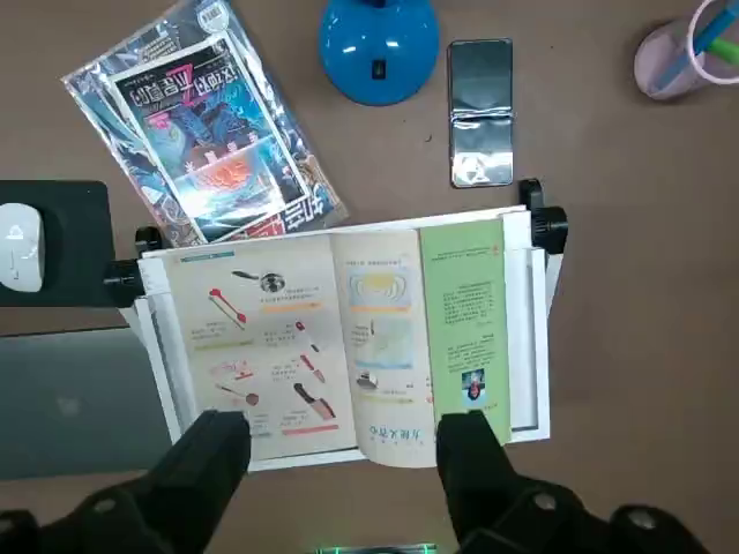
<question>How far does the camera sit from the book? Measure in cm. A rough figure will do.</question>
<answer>~45 centimetres</answer>
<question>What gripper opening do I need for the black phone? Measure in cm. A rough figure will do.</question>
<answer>~8 centimetres</answer>
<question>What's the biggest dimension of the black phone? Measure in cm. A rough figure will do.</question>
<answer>~17 centimetres</answer>
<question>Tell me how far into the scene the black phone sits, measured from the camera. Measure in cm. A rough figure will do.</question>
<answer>~53 centimetres</answer>
